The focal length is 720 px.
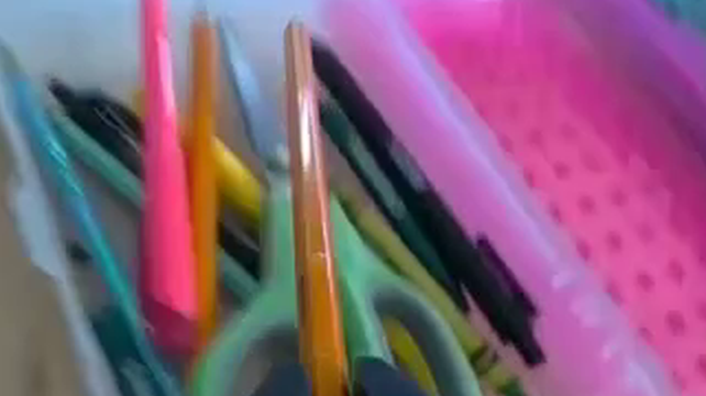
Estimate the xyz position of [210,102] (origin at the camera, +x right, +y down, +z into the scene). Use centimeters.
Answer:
(-4.4, -2.9, 21.9)

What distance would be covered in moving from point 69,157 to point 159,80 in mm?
38

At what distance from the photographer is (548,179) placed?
0.289 m

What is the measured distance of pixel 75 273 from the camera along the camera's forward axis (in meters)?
0.195

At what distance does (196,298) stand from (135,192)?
5.2 centimetres

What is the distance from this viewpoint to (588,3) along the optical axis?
351 millimetres

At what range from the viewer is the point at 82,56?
24.6 centimetres

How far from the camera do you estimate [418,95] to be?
0.252 metres

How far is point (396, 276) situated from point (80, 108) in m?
0.114

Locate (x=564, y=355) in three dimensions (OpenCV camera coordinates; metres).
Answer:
(0.060, 0.046, 0.212)

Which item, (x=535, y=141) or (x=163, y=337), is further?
(x=535, y=141)

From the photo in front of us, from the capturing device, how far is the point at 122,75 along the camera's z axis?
24.8cm

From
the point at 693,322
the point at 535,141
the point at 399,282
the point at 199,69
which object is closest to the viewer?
the point at 399,282

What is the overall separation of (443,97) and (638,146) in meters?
0.117

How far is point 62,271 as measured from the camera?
0.192 metres

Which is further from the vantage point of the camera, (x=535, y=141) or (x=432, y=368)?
(x=535, y=141)

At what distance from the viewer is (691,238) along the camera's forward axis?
0.960ft

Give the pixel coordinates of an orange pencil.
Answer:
(306, 313)
